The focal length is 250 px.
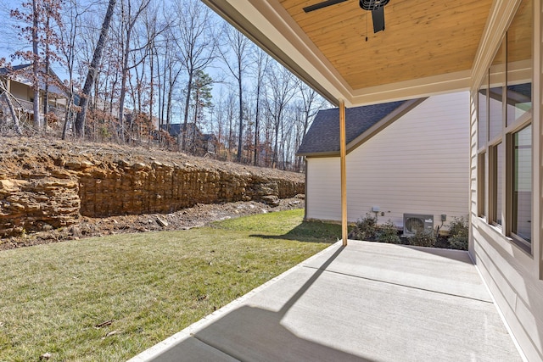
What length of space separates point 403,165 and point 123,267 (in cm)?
782

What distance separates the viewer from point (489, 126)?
2834 millimetres

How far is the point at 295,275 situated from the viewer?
3197 mm

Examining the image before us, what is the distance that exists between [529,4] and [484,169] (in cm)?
201

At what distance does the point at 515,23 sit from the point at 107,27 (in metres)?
12.3

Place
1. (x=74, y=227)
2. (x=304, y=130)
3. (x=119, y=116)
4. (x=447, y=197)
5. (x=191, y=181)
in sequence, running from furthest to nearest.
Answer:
(x=304, y=130)
(x=119, y=116)
(x=191, y=181)
(x=447, y=197)
(x=74, y=227)

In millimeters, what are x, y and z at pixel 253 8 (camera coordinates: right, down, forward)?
(-152, -1447, 2127)

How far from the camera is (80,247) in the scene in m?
5.05

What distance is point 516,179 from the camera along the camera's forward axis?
1.96 m

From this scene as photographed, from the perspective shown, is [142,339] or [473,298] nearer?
[142,339]

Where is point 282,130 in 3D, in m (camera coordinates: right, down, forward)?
(1.10, -4.79, 24.38)

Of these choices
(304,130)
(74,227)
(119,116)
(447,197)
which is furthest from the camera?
(304,130)

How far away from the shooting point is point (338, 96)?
4383 millimetres

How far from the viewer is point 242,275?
3.59 m

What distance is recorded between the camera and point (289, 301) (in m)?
2.51

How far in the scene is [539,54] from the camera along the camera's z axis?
4.81ft

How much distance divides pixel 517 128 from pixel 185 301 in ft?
11.1

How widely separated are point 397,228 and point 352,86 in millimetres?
5108

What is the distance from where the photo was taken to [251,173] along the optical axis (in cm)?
1327

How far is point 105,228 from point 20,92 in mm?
16202

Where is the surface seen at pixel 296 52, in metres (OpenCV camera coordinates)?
(0.28, -1.46, 2.89)

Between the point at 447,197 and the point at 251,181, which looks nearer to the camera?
the point at 447,197

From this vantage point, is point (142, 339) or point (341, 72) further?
point (341, 72)
